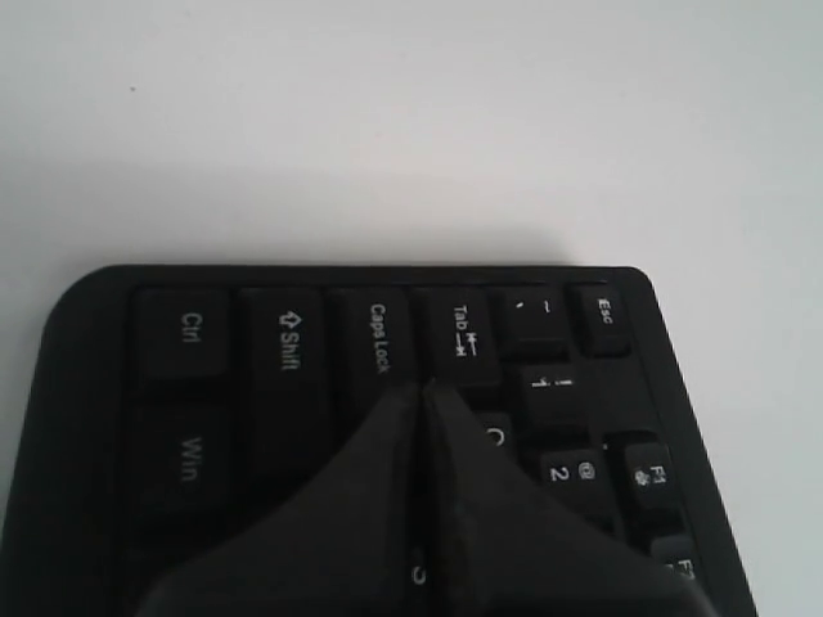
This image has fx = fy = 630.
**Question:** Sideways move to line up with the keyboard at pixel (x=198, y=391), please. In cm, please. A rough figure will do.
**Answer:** 4 centimetres to the left

